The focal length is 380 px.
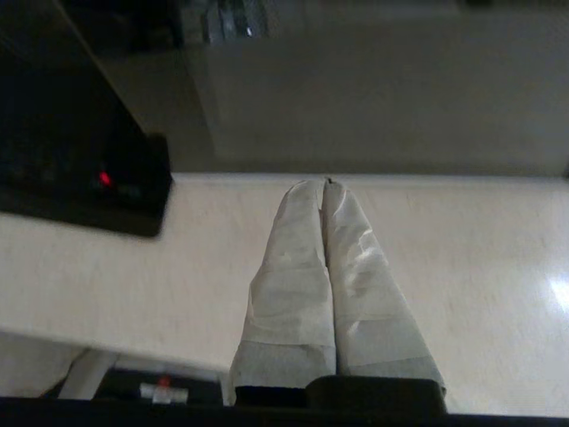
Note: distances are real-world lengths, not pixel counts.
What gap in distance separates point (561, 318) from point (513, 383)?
0.256 ft

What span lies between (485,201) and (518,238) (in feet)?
0.154

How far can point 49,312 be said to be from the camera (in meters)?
0.322

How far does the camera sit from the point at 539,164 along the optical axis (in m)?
0.342

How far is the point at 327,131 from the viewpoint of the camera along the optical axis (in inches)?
10.91

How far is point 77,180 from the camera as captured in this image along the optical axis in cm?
34.1

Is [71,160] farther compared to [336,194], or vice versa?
[71,160]

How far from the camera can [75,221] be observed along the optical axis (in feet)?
1.105

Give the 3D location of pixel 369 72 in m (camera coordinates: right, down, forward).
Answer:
(0.049, -0.081, 0.219)

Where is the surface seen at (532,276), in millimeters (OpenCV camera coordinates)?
(235, 59, 360)

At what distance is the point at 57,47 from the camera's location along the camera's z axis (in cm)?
35.9

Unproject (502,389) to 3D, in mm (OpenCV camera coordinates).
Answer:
(194, 156, 336)

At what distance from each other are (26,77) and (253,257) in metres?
0.273

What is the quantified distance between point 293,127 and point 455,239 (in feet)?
0.646

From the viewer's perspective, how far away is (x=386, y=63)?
210mm

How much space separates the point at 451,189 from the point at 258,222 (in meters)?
0.189

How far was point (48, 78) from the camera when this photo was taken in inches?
13.93

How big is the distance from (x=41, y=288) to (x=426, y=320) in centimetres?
34.0

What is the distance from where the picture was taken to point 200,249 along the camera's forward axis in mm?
344
